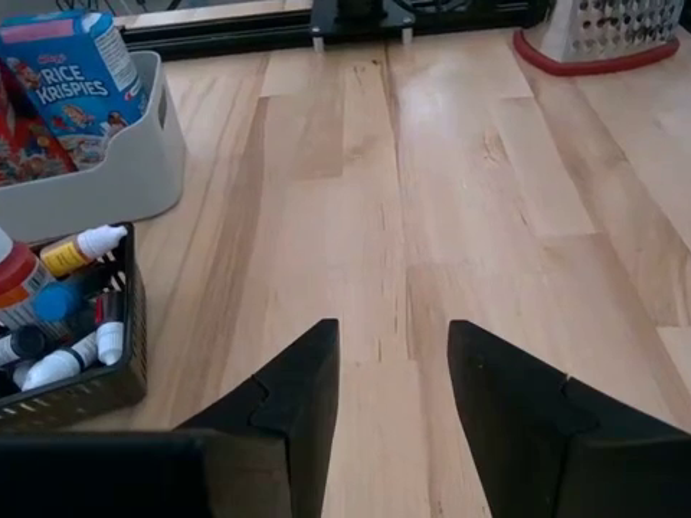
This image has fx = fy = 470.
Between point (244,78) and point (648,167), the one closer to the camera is point (648,167).
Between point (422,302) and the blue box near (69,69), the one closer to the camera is point (422,302).
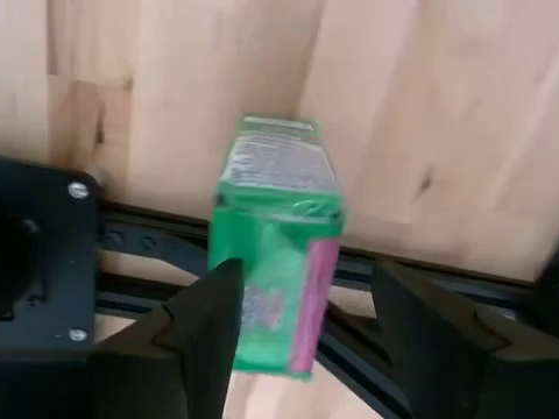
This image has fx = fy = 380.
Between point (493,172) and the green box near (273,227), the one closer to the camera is the green box near (273,227).
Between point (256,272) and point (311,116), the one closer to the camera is point (256,272).
